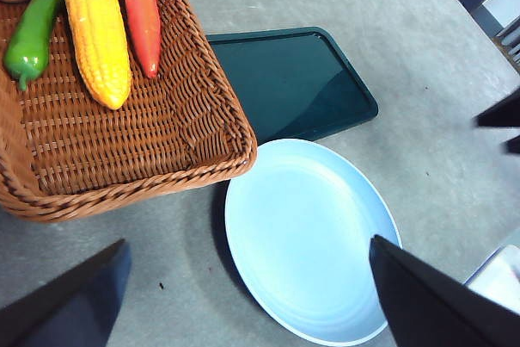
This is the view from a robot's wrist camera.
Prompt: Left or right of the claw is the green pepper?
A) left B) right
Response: A

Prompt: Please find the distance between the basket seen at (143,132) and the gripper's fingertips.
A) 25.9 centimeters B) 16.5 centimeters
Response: A

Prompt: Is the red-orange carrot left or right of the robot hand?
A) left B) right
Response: A

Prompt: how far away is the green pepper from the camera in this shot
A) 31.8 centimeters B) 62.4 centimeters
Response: A

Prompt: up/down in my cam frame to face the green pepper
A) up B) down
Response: A

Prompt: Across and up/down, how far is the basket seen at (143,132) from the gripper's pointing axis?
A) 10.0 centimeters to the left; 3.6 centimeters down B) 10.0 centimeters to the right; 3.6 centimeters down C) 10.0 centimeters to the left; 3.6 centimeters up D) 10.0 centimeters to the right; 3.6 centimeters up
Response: A

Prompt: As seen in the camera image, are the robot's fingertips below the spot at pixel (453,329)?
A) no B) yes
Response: A

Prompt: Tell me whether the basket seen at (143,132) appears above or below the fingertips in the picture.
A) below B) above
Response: B

